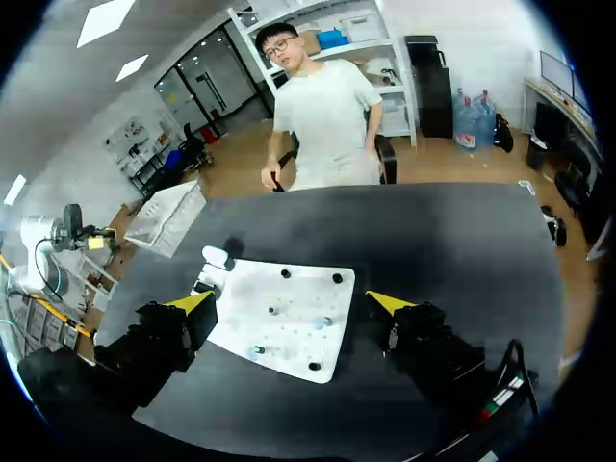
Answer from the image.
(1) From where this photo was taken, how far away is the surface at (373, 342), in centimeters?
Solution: 20.1 cm
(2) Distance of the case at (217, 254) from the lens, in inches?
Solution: 13.7 in
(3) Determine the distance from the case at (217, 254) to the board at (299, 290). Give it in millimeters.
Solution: 168 mm
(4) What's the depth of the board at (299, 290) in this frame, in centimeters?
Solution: 28.1 cm
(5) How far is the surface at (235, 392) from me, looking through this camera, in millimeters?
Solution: 206 mm
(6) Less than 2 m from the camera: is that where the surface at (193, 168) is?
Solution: no
